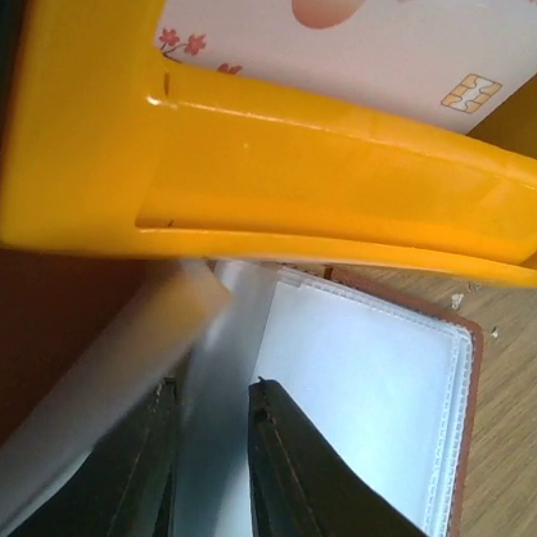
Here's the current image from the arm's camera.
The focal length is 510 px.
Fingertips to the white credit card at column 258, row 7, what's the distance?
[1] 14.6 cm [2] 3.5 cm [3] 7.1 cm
3
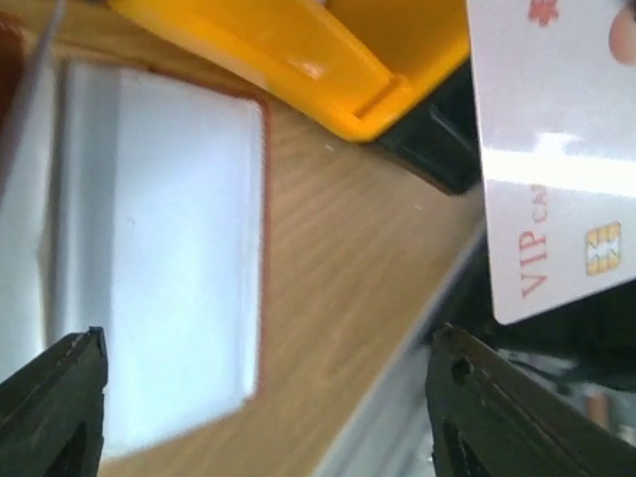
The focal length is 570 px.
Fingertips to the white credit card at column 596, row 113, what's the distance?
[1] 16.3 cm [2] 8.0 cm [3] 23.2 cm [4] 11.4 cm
2
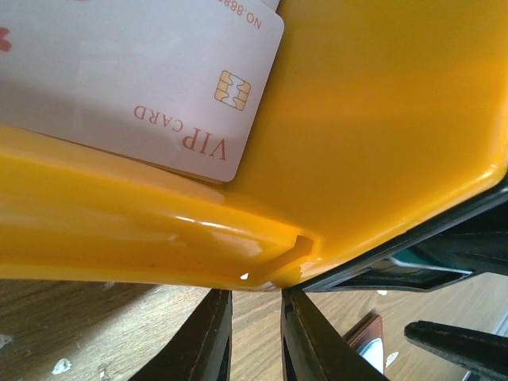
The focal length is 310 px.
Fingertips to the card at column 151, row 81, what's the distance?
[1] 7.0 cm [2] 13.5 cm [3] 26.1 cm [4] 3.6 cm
1
